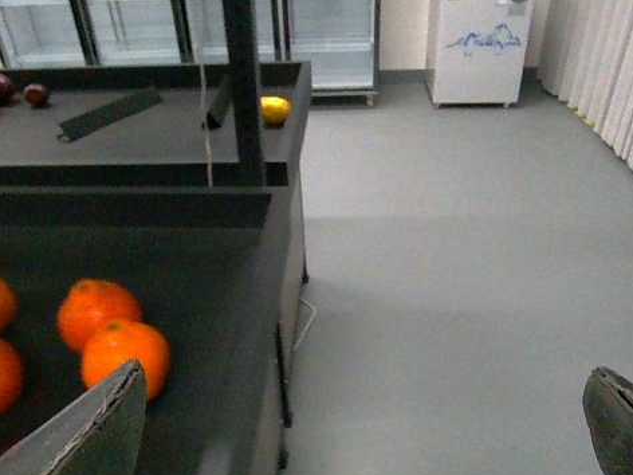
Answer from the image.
farthest of the point at (102, 388) and the point at (235, 53): the point at (235, 53)
the black post at (239, 42) vs the point at (626, 392) nearer camera: the point at (626, 392)
the point at (596, 401) camera depth: 0.09 m
